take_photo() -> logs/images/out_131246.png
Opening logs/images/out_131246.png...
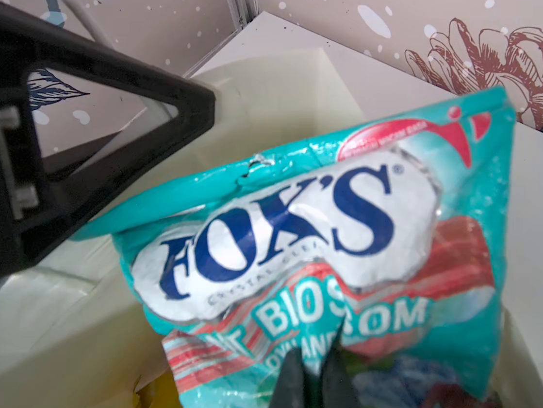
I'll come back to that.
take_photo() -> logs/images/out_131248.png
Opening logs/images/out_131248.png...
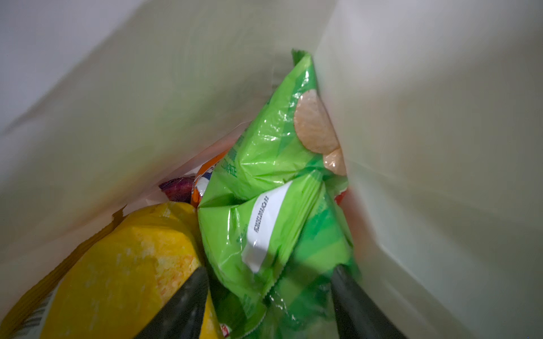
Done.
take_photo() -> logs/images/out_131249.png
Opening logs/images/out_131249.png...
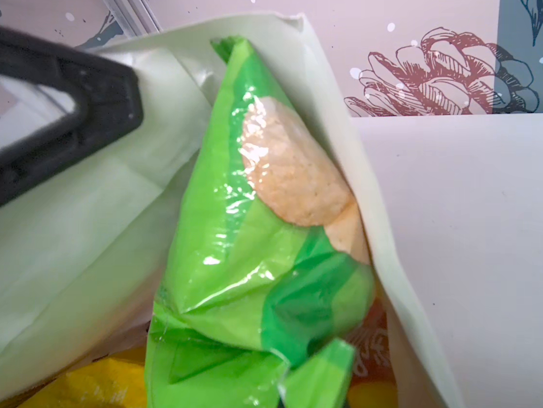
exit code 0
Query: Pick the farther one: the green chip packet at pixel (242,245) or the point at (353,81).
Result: the point at (353,81)
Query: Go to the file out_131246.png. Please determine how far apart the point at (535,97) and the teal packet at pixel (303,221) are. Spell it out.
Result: forty-nine centimetres
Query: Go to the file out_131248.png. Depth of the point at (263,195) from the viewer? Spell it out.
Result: thirteen centimetres
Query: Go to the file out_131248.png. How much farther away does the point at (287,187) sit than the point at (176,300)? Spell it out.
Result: five centimetres
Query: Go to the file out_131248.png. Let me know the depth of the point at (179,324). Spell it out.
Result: seven centimetres
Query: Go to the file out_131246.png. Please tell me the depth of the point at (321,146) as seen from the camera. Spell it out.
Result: nine centimetres
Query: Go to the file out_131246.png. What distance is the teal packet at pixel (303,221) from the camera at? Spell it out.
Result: eight centimetres
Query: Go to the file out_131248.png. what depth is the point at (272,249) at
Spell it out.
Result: twelve centimetres
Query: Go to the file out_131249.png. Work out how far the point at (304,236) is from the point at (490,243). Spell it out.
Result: thirty centimetres
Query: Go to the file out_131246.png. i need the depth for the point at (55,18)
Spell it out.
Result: forty-five centimetres
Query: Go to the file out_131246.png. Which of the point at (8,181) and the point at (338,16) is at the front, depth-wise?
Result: the point at (8,181)
